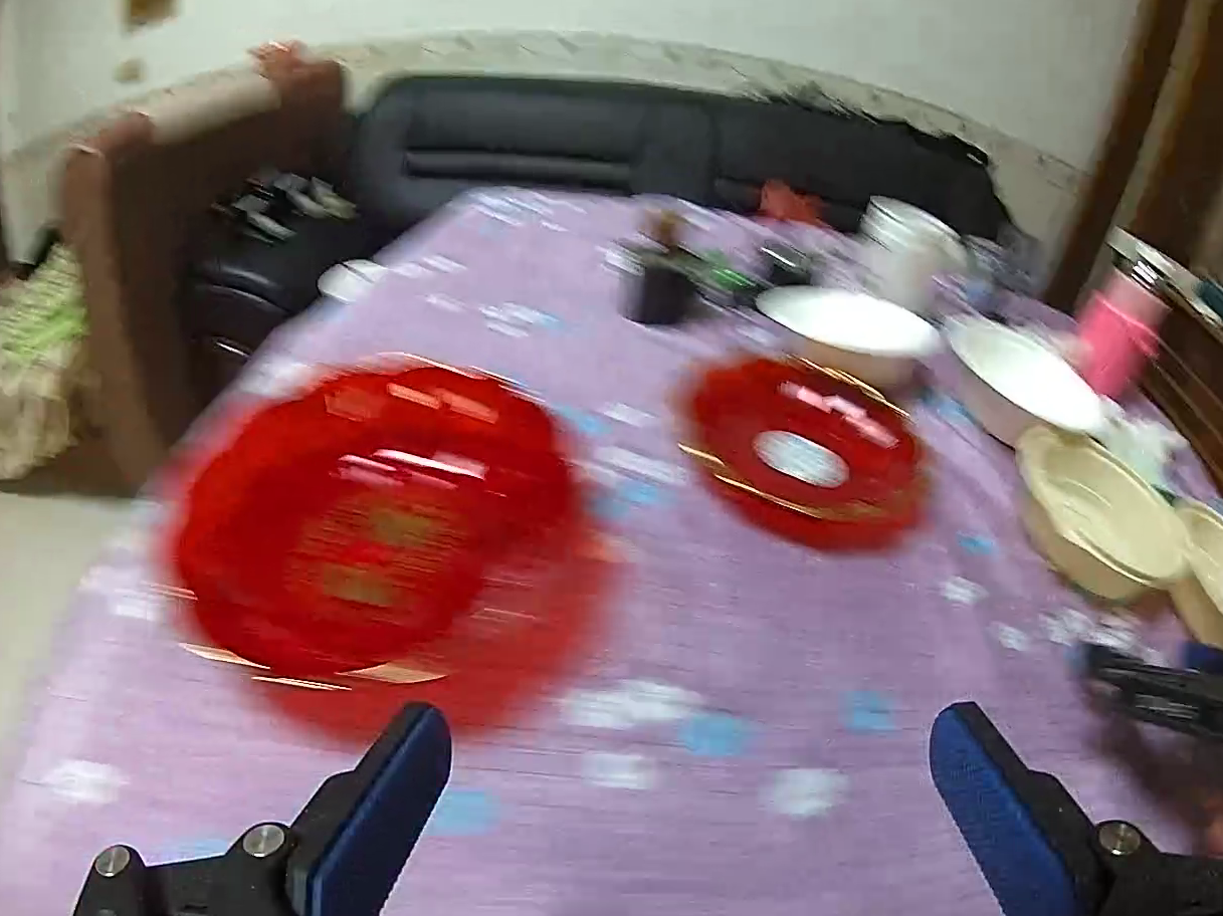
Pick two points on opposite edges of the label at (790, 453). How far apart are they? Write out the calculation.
True size ≈ 6.3 cm
Edge pixels: (756, 438), (847, 480)
Size in pixels = √((847 − 756)² + (480 − 438)²) = 100 px
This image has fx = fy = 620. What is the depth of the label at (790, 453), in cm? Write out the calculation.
Distance from the camera = focal length × true size / size in pixels = 620 × 6.3 / 100 = 39.1 cm
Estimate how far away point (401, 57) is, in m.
1.238
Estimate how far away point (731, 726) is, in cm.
24.5
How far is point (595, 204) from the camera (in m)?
0.683
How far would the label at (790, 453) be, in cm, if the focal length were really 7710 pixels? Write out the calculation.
Distance from the camera = focal length × true size / size in pixels = 7710 × 6.3 / 100 = 485.7 cm
